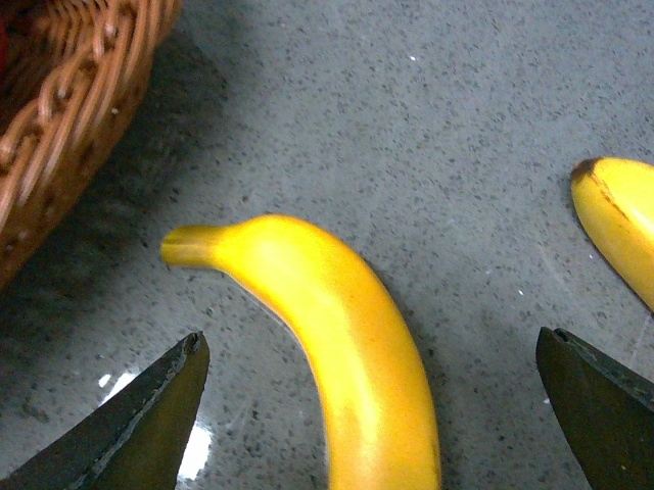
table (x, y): column 460, row 121
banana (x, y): column 327, row 317
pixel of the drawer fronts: No drawer fronts in this image.
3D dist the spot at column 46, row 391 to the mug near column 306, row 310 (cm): No mug in this image.
